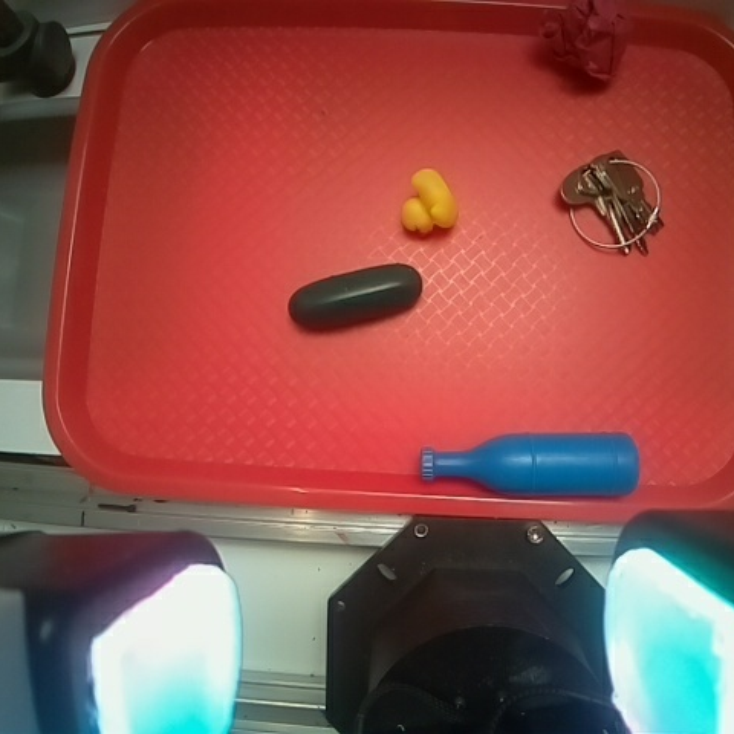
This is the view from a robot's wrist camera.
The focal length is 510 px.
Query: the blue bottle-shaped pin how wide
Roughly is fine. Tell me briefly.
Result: 3 centimetres
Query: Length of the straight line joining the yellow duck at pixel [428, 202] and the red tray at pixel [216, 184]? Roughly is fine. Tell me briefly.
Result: roughly 14 centimetres
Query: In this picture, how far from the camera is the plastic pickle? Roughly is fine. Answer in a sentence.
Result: That's 30 centimetres.
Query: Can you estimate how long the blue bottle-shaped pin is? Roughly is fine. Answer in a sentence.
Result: It's about 12 centimetres long.
